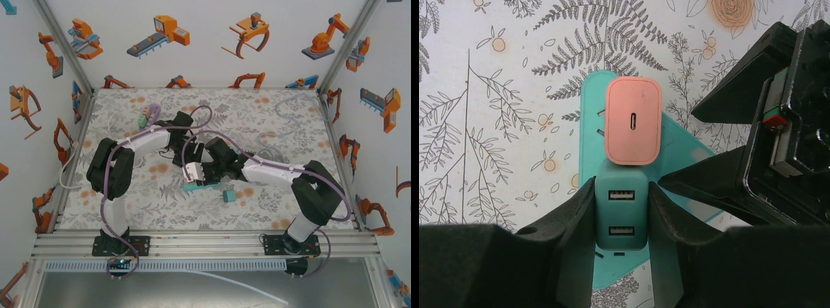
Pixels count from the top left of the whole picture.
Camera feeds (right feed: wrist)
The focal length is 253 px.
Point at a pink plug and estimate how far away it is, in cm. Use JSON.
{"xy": [632, 122], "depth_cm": 12.2}
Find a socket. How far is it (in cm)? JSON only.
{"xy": [590, 151], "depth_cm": 16.0}
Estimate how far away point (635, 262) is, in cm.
17.8
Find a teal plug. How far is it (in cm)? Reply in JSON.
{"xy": [621, 221], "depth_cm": 11.7}
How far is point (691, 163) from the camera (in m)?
0.171
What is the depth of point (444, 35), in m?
0.159
